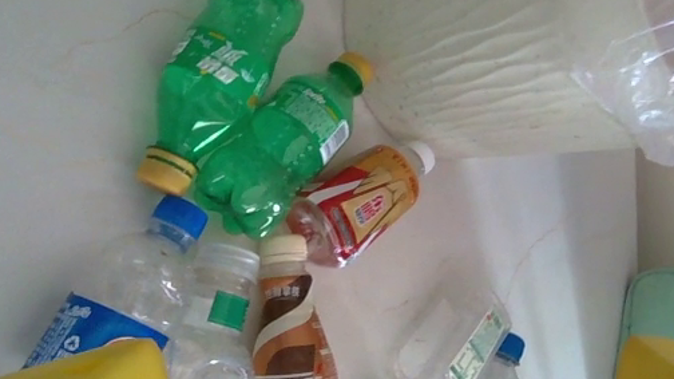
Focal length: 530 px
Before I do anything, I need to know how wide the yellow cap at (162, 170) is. Approximately 3.0 centimetres
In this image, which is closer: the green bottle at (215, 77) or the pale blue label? The pale blue label
